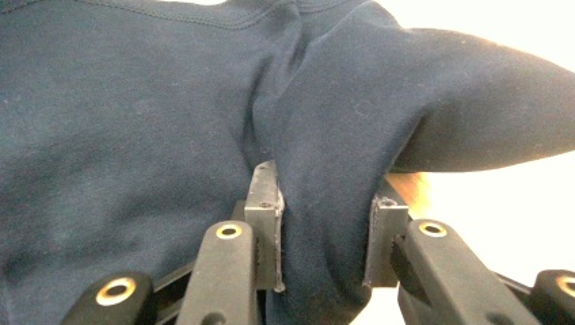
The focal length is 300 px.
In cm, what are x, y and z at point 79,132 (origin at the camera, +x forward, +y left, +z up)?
(9.6, 6.8, 1.0)

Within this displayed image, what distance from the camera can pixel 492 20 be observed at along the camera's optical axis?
0.241 metres

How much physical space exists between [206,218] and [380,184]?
55 millimetres

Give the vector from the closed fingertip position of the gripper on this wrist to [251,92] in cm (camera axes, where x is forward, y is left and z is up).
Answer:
(1.0, 2.3, 3.5)

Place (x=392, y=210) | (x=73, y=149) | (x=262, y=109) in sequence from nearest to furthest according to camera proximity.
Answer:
(x=392, y=210), (x=73, y=149), (x=262, y=109)

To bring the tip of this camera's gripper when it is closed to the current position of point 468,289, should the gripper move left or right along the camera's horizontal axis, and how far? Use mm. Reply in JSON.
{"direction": "right", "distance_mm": 22}

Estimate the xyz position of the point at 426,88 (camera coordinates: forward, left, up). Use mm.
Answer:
(72, -34, 18)

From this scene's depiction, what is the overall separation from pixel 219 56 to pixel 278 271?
95 mm

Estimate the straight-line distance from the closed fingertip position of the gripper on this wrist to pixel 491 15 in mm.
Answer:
245

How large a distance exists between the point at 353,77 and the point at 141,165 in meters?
0.070

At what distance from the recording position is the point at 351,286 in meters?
0.080

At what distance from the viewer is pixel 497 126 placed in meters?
0.078

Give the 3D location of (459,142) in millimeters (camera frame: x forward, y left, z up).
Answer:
(81, -48, 5)

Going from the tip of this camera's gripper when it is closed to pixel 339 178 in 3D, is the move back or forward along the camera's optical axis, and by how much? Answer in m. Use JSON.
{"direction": "back", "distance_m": 0.036}

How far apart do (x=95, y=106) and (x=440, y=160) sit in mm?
113

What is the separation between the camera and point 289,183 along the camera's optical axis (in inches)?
3.30

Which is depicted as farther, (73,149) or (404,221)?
(73,149)

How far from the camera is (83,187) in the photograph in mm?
90

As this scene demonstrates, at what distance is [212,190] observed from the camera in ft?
0.315

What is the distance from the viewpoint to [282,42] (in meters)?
0.146

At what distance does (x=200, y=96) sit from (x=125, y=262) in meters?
0.061

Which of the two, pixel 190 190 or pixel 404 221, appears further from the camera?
pixel 190 190

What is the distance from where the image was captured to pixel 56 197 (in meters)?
0.090

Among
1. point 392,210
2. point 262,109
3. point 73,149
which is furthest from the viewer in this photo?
point 262,109

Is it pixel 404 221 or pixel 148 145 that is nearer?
pixel 404 221

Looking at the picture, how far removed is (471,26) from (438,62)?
21.8cm

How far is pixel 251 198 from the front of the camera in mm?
77
